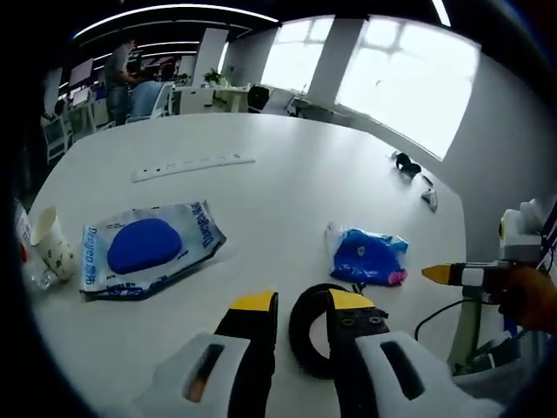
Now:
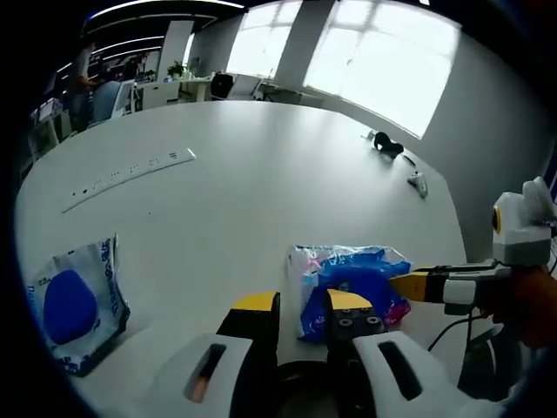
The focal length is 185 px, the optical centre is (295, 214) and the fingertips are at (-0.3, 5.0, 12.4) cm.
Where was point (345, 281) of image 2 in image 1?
[363, 246]
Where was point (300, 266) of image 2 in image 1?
[336, 231]
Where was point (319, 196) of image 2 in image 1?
[349, 198]
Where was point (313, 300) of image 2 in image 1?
[341, 250]
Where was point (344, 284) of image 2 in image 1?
[361, 247]
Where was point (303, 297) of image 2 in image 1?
[336, 246]
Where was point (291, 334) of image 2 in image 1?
[325, 271]
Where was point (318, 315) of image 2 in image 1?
[345, 263]
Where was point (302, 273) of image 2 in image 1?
[338, 234]
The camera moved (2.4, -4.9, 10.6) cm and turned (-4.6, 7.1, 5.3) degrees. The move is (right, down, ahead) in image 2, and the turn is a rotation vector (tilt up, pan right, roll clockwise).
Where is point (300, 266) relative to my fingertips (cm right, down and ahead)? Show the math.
Same point in image 1: (336, 231)
Lens distortion: small
With the camera's turn undone = (336, 231) rotated by (4.6, -7.1, -5.3) degrees = (313, 213)
Shift in y = 213 - 266 = -53 px
Pixels from centre = 213 - 214 = -1 px
Depth = (focal length · move down - pixels from centre · move ahead) / shift = (185 · (-4.9) - (-1) · 10.6) / (-53) = (-906.5 - (-10.6)) / (-53) = -895.9 / (-53) = 16.9 cm
Right of the camera ≈ 0.4 cm
Down from the camera ≈ 4.9 cm
From the fingertips = (right, down, depth) - fingertips = (0.4, 4.9, 16.9) - (-0.3, 5.0, 12.4) = (0.7, -0.1, 4.5) cm
Would the fingertips close on that exact spot? no
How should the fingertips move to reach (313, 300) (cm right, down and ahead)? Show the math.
Same point in image 1: (341, 250)
Lens distortion: too large to triangulate
Estimated depth ≈ 14.4 cm
Right of the camera ≈ 1.5 cm
Down from the camera ≈ 7.3 cm
From the fingertips = (right, down, depth) - fingertips = (1.5, 7.3, 14.4) - (-0.3, 5.0, 12.4) = (1.8, 2.3, 2.0) cm
Would the fingertips close on that exact spot? no
